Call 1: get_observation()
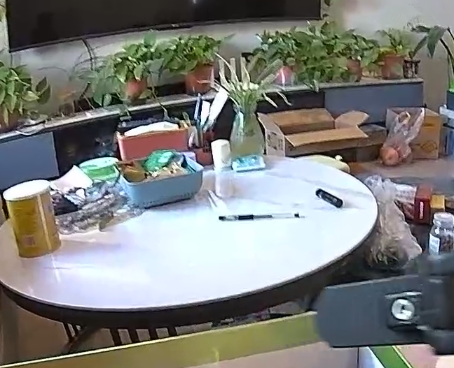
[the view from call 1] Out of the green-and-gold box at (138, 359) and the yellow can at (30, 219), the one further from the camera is the yellow can.
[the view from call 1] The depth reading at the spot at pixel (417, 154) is 8.5 feet.
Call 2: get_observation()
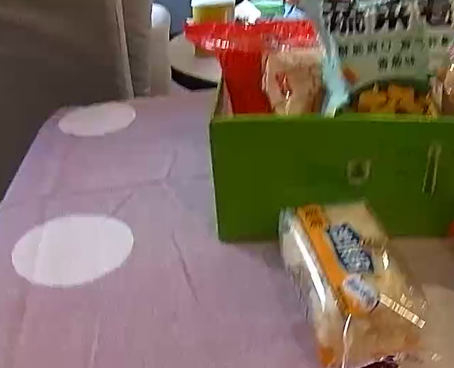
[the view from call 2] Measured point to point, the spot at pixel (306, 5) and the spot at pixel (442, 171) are 0.4 feet apart.
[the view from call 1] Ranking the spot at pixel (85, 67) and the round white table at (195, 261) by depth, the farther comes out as the spot at pixel (85, 67).
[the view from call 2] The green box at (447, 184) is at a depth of 0.8 feet.
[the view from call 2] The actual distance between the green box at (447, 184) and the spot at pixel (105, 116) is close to 1.0 feet.
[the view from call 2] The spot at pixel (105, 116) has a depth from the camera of 1.5 feet.
